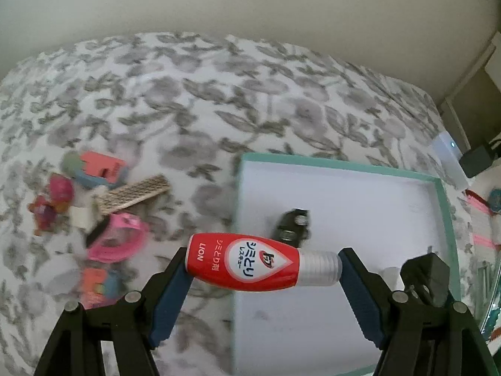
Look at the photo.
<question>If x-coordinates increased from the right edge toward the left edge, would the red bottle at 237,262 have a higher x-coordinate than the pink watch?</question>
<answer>No.</answer>
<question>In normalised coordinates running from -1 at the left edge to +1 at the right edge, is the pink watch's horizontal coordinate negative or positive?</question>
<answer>Negative.</answer>
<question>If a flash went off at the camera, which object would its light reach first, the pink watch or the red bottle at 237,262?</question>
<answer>The red bottle.</answer>
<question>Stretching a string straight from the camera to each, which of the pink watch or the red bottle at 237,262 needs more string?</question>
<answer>The pink watch.</answer>
